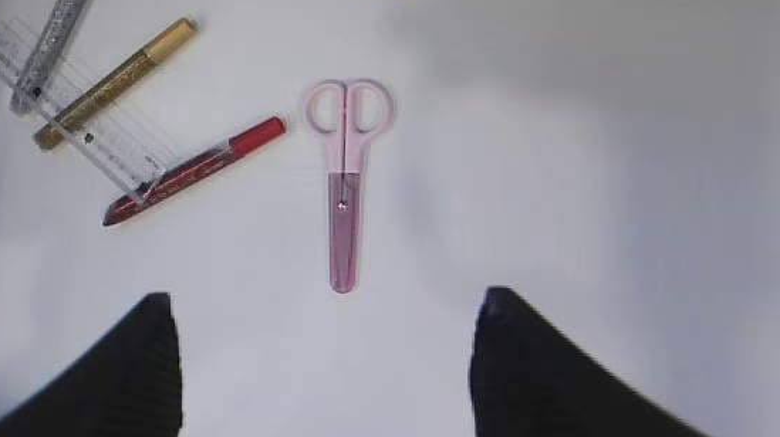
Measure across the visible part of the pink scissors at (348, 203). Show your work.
True span ≈ 12.1 cm
Opposite edges: (348, 84), (348, 291)
Apparent span = 291 − 84 = 207 px
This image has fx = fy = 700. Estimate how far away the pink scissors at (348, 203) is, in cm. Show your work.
Distance = focal length × true span ÷ apparent span = 700 × 12.1 ÷ 207 = 40.9 cm
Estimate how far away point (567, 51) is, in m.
0.376
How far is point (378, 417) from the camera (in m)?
0.395
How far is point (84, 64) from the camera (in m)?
0.467
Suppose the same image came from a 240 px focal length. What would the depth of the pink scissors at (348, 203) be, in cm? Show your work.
Distance = focal length × true span ÷ apparent span = 240 × 12.1 ÷ 207 = 14.0 cm
